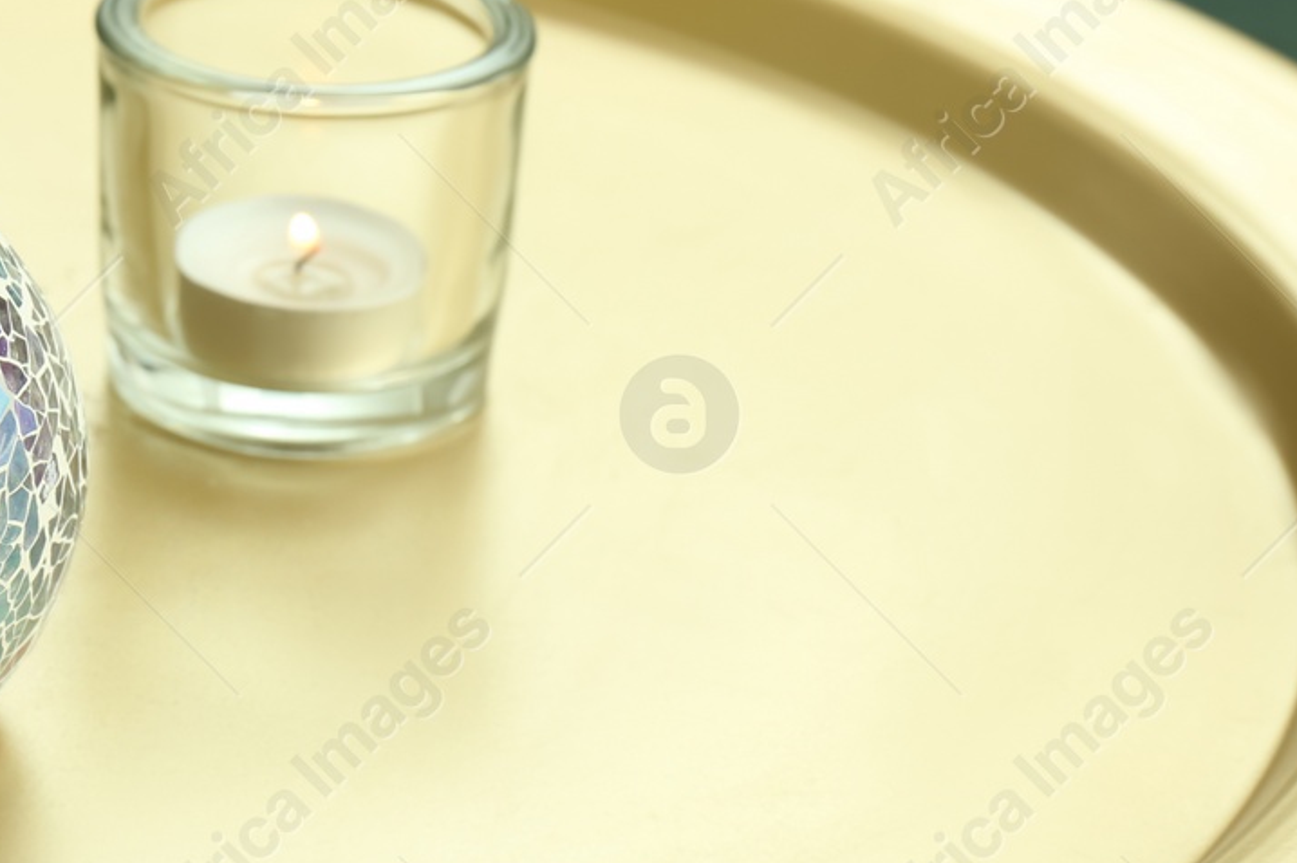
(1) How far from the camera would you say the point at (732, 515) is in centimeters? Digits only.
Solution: 69.8
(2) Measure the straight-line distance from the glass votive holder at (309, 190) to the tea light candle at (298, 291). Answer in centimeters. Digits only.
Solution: 1.7
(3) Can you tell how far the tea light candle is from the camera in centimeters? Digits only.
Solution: 70.0
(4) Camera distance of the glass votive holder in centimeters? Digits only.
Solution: 70.5
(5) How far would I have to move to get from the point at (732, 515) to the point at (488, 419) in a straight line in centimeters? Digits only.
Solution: 4.5
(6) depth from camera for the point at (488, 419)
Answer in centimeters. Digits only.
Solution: 72.0
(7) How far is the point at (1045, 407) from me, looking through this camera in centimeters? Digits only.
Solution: 73.7
